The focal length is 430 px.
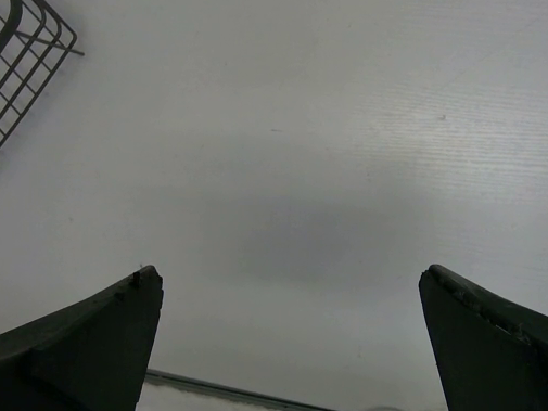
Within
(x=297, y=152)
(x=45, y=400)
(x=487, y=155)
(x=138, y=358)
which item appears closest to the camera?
(x=45, y=400)

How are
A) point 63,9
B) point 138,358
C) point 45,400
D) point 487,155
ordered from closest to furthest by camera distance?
point 45,400, point 138,358, point 487,155, point 63,9

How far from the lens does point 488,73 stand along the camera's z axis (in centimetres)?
35.0

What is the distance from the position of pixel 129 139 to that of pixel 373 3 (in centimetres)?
27.1

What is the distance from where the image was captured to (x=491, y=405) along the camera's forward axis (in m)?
0.094

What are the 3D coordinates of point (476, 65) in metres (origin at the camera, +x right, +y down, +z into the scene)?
(0.172, -0.119, 0.352)

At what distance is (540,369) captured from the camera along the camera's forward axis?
0.074m

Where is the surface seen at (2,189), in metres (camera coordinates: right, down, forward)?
(-0.309, -0.019, 0.499)

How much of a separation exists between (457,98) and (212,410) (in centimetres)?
39.4

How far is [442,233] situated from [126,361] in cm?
32.1

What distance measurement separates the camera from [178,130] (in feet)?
1.416

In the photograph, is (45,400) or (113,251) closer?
(45,400)

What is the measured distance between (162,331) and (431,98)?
0.359m

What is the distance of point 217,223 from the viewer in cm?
43.2

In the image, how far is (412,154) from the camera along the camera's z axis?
374 mm

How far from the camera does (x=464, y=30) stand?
0.351 meters

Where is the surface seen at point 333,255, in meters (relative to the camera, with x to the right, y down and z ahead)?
(0.057, 0.047, 0.404)

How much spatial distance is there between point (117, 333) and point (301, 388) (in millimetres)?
359

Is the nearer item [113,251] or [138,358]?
[138,358]

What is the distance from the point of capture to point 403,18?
0.363m

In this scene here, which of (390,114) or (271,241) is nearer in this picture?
(390,114)

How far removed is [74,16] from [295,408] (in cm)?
46.3

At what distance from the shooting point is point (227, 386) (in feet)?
1.483
